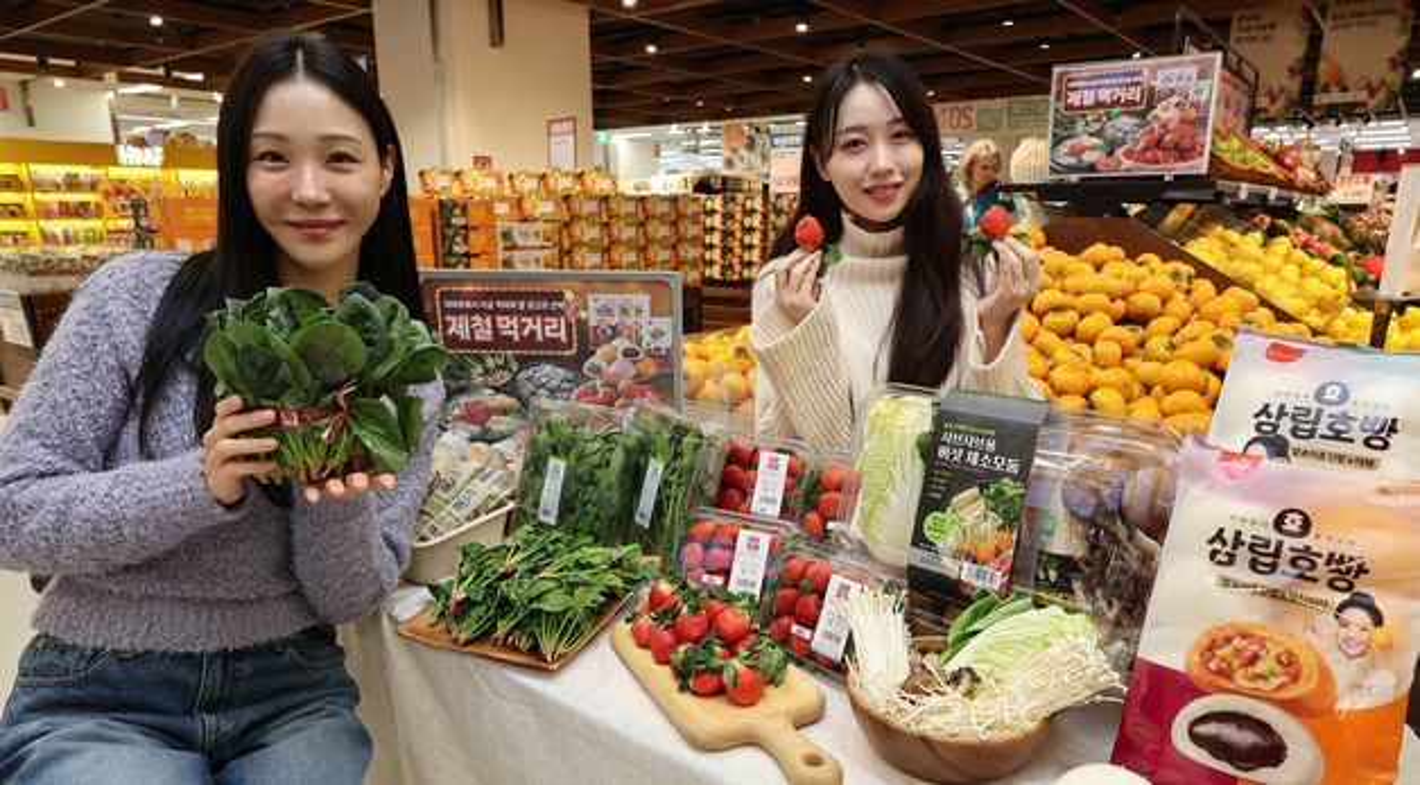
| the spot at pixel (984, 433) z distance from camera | 106 cm |
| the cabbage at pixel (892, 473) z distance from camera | 116 cm |
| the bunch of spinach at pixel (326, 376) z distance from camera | 97 cm |
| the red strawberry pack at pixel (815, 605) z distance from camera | 112 cm |
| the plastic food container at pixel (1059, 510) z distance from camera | 105 cm |
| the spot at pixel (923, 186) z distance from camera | 168 cm |
